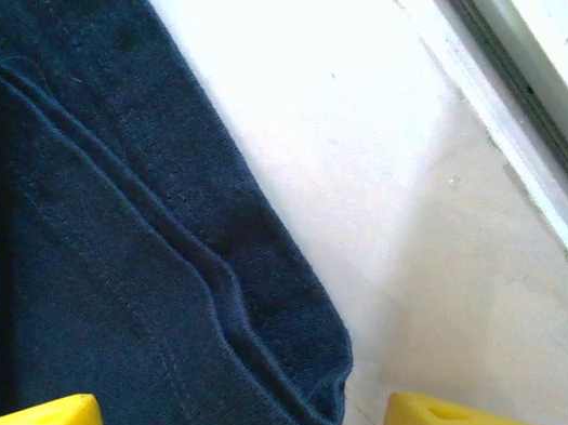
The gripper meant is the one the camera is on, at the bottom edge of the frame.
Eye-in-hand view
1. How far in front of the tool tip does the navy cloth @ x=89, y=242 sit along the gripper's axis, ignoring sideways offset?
roughly 2.9 cm
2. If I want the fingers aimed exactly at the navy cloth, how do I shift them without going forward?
left by 3.9 cm, up by 2.9 cm
